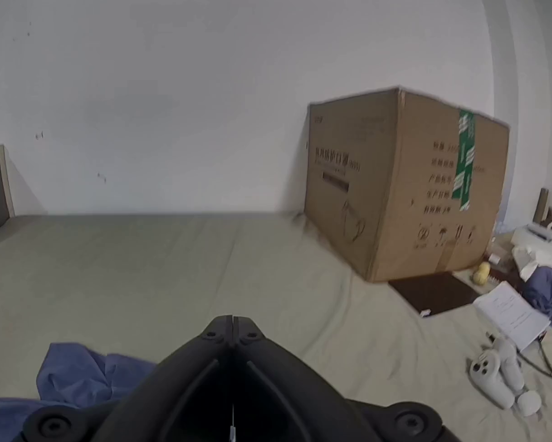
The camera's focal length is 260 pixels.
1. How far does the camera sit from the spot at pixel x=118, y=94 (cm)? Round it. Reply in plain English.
Approximately 85 centimeters.
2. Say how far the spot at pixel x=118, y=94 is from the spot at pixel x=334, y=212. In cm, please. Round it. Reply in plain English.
~98 centimeters
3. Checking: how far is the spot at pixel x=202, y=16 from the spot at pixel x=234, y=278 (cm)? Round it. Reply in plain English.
Around 102 centimeters.
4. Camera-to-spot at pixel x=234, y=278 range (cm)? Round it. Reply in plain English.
Approximately 63 centimeters.
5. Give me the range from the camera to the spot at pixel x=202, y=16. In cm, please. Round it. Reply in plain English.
Somewhere near 82 centimeters.
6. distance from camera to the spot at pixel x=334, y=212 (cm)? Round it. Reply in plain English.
It's 87 centimeters away.
